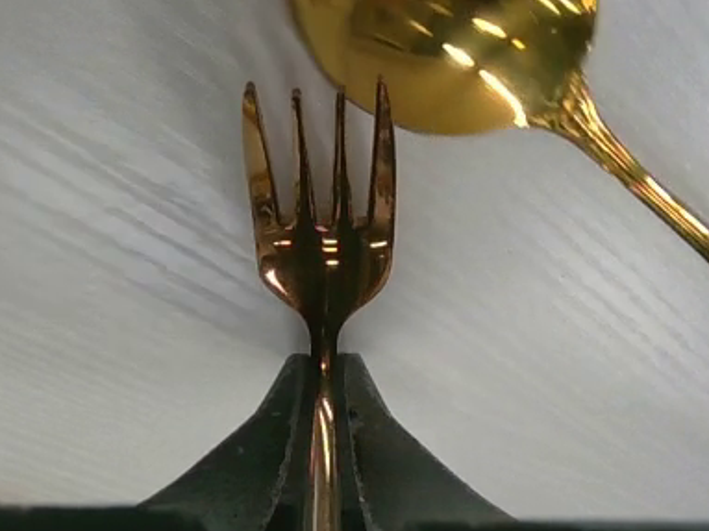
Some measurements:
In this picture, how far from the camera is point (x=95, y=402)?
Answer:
~16.0 cm.
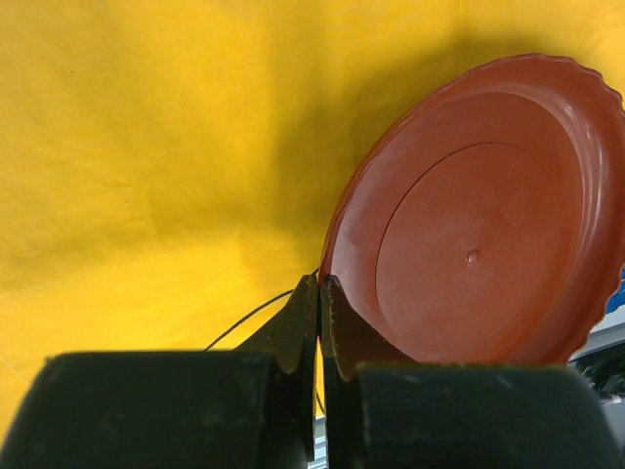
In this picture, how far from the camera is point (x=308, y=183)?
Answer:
~15.7 cm.
